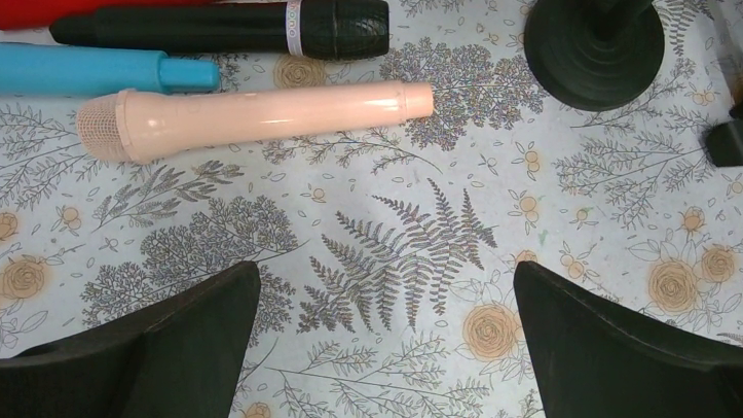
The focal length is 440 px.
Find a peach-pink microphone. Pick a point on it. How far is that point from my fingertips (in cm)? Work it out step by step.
Where the fingertips would meet: pixel (389, 266), depth ≈ 14.9 cm
Peach-pink microphone: pixel (138, 128), depth ≈ 27.4 cm
Forward = object depth − fingertip depth = 27.4 − 14.9 = 12.5 cm
Right of the fingertips ≈ -15.9 cm
Down from the fingertips ≈ -7.0 cm
Total distance = √(forward² + right² + down²) = √(12.5² + (-15.9)² + (-7.0)²) = 21.4 cm
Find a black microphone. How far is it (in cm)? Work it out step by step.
Pixel: (328, 26)
Edge pixels: (50, 27), (388, 27)
Apparent size = 388 − 50 = 338 px
True size ≈ 23.1 cm
Depth = focal length × true size ÷ apparent size = 440 × 23.1 ÷ 338 = 30.1 cm
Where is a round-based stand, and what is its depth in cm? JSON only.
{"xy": [594, 71], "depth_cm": 33.0}
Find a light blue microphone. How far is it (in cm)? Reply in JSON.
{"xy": [1, 67], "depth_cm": 28.5}
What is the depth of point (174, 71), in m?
0.298
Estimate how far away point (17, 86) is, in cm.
29.2
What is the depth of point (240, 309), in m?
0.131
